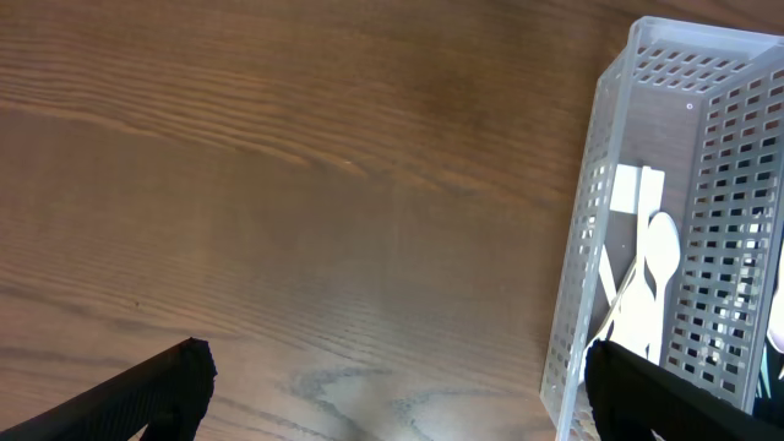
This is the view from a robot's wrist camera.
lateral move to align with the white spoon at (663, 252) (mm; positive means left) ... -251
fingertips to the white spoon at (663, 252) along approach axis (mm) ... 246
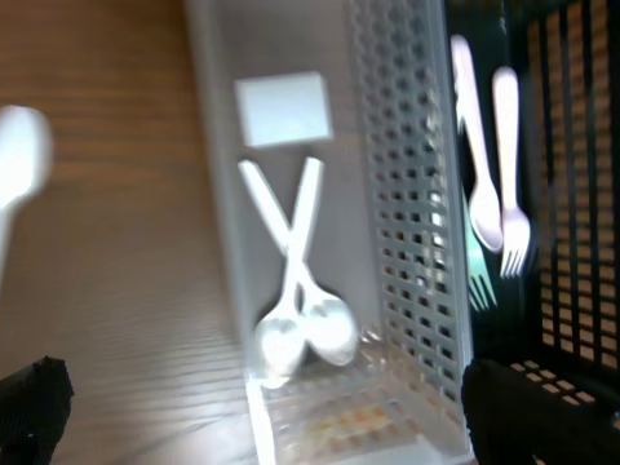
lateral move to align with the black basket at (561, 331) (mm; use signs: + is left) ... -226
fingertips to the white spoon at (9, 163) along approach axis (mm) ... 186
